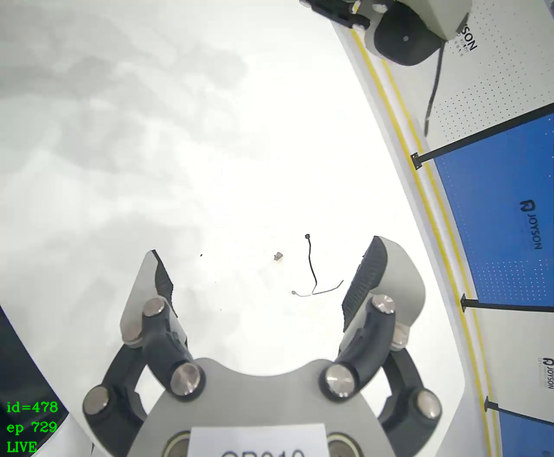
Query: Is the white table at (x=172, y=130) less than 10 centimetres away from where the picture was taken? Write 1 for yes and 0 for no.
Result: 0
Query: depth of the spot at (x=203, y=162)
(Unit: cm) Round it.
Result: 23 centimetres
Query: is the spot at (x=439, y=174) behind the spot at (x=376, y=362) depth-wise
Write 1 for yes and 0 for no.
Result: 1
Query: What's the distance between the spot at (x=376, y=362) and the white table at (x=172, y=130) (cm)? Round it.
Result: 26 centimetres
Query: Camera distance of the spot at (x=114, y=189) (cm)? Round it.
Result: 18 centimetres
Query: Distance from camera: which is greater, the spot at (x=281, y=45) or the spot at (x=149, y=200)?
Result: the spot at (x=281, y=45)
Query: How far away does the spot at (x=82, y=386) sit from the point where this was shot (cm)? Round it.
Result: 15 centimetres
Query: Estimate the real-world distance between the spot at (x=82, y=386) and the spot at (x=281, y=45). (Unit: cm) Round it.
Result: 50 centimetres
